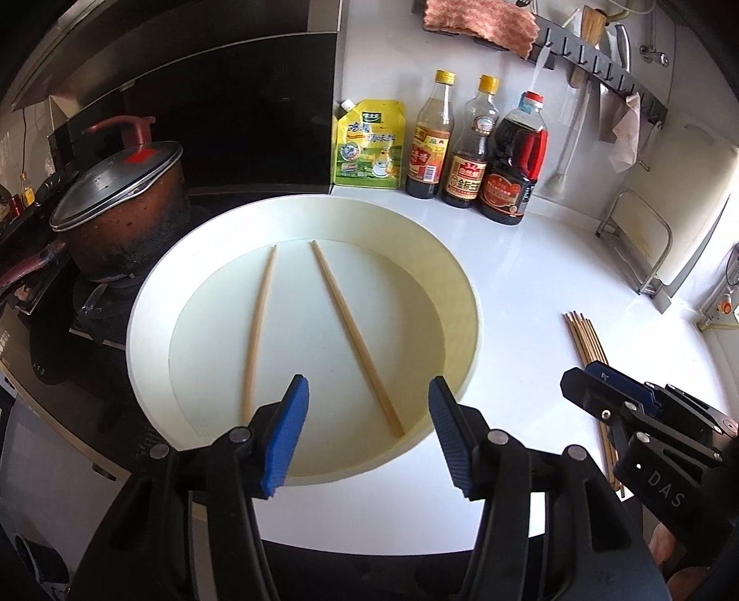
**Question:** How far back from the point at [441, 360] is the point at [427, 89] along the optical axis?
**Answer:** Estimated 150mm.

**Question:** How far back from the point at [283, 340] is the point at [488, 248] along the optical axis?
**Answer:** Estimated 174mm.

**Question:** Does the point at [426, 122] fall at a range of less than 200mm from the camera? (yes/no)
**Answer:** No

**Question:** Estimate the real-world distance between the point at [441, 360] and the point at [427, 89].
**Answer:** Straight line: 473mm.

